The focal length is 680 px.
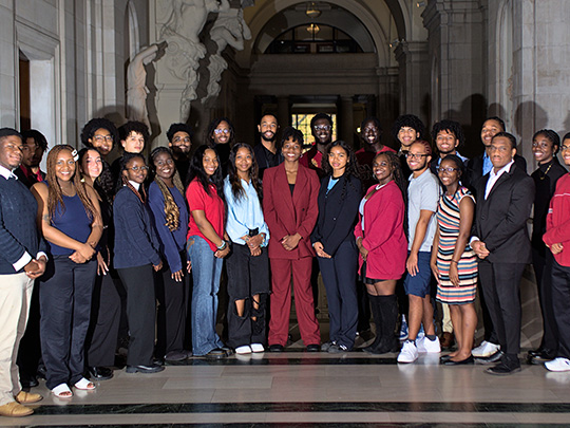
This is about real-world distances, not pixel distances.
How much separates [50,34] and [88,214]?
475 centimetres

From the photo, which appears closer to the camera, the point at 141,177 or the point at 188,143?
the point at 141,177

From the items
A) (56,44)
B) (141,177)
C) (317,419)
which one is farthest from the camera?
(56,44)

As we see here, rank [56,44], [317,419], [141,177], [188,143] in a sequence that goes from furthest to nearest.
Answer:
[56,44] → [188,143] → [141,177] → [317,419]

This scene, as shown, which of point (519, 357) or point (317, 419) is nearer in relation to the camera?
point (317, 419)

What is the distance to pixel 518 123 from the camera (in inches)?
376

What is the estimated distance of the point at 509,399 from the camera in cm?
468

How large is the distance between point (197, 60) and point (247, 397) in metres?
9.16

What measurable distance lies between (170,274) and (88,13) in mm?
6150

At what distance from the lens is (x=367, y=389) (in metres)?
4.95

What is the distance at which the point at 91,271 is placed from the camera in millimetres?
4995

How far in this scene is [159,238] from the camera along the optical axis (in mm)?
5587

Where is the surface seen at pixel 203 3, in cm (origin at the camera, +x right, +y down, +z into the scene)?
(-150, -386, 1249)

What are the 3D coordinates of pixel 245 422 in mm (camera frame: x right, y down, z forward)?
(-252, 1324, 4322)

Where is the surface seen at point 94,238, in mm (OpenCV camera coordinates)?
(-1399, 178, 4991)

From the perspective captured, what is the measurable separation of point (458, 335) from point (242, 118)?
24723mm

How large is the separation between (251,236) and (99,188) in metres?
1.38

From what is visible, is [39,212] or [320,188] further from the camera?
[320,188]

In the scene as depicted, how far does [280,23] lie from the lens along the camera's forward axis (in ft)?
109

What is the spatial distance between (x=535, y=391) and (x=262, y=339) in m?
2.38

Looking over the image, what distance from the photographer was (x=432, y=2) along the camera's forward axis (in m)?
15.5

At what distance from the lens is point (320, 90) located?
102ft

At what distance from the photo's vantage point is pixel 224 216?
19.6ft
